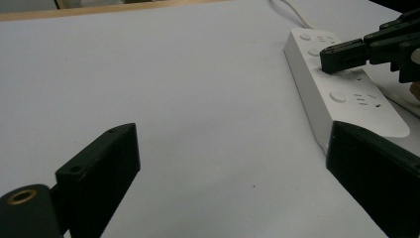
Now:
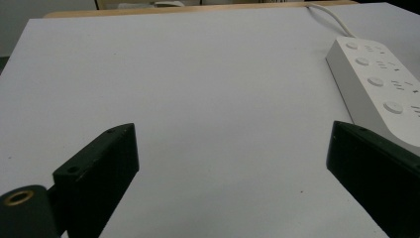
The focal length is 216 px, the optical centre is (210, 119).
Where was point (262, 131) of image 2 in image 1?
[220, 129]
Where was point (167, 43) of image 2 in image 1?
[125, 44]
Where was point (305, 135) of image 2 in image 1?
[261, 129]
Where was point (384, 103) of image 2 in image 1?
[330, 93]
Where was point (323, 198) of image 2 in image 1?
[276, 190]
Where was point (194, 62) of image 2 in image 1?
[153, 63]
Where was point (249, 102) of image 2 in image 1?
[207, 101]
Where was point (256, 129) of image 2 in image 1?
[213, 128]
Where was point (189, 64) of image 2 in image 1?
[147, 66]
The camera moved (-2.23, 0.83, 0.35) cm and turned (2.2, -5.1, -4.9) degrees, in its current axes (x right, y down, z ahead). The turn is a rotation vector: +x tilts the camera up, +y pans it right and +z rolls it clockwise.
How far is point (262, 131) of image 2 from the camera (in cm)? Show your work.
Same point in image 1: (220, 129)
Lens distortion: small
With the camera's turn undone = (220, 129) rotated by (-2.2, 5.1, 4.9) degrees = (238, 139)
Shift in x = 238 - 262 = -24 px
Pixels from centre = 238 - 210 = 28 px
Depth = (focal length × move right - pixels from centre × move ahead) / shift = (216 × (-2.23) - 28 × 0.35) / (-24) = (-481.68 - 9.8) / (-24) = -491.48 / (-24) = 20.5 cm
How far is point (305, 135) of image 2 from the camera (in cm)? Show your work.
Same point in image 1: (261, 129)
Lens distortion: small
With the camera's turn undone = (261, 129) rotated by (-2.2, 5.1, 4.9) degrees = (281, 143)
Shift in x = 281 - 305 = -24 px
Pixels from centre = 281 - 210 = 71 px
Depth = (focal length × move right - pixels from centre × move ahead) / shift = (216 × (-2.23) - 71 × 0.35) / (-24) = (-481.68 - 24.85) / (-24) = -506.53 / (-24) = 21.1 cm
